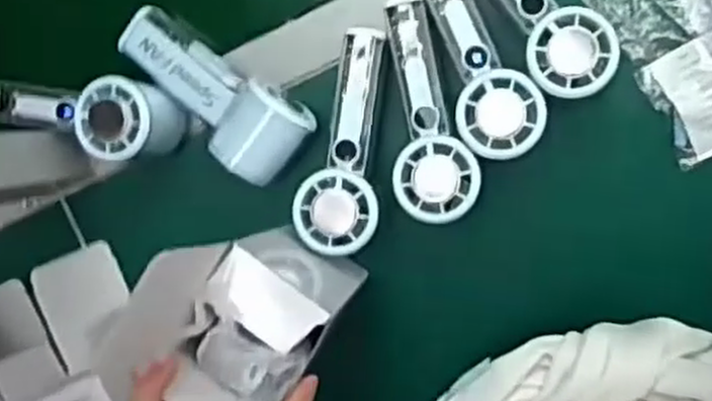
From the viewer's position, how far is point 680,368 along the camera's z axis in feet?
1.511

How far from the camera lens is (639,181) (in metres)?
0.580

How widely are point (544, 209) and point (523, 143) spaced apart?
9.8cm

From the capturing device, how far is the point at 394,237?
59.9cm

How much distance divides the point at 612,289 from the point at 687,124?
0.139m

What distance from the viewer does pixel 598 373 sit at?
457mm

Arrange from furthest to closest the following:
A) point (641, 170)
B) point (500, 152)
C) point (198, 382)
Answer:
point (641, 170), point (500, 152), point (198, 382)

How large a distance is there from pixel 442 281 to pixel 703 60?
0.244m

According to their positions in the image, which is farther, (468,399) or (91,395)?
(91,395)

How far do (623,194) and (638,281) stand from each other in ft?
0.222

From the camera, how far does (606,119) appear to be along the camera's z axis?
1.876ft

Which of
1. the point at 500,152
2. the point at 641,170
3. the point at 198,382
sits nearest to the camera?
the point at 198,382

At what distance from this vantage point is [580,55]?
1.654ft

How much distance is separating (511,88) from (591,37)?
59mm

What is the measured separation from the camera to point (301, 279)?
543 millimetres

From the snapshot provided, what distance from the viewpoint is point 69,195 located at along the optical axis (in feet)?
2.112

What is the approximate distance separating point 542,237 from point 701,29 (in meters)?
0.186

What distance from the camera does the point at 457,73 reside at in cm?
53.9

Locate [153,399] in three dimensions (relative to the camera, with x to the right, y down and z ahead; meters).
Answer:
(-0.102, 0.100, 0.418)

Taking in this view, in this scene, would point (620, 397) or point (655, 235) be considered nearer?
point (620, 397)

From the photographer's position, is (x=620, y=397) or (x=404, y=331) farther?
(x=404, y=331)

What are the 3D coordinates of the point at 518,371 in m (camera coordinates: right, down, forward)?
(0.096, 0.101, 0.473)

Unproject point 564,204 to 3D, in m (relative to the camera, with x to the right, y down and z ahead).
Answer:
(0.157, 0.003, 0.595)
